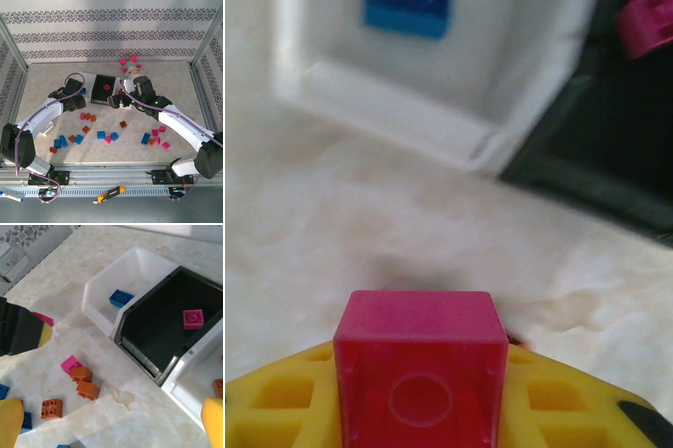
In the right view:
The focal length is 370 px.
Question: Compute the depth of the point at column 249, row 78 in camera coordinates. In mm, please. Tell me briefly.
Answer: Roughly 196 mm from the viewpoint.

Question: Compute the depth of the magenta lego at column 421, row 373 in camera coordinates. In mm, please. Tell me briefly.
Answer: Roughly 67 mm from the viewpoint.

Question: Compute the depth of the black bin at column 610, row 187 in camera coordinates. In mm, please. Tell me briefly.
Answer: Roughly 201 mm from the viewpoint.

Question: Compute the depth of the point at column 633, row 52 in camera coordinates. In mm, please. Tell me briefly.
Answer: Roughly 251 mm from the viewpoint.

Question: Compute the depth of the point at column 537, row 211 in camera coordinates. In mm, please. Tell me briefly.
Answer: Roughly 238 mm from the viewpoint.

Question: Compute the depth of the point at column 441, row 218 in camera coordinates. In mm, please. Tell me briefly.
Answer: Roughly 221 mm from the viewpoint.

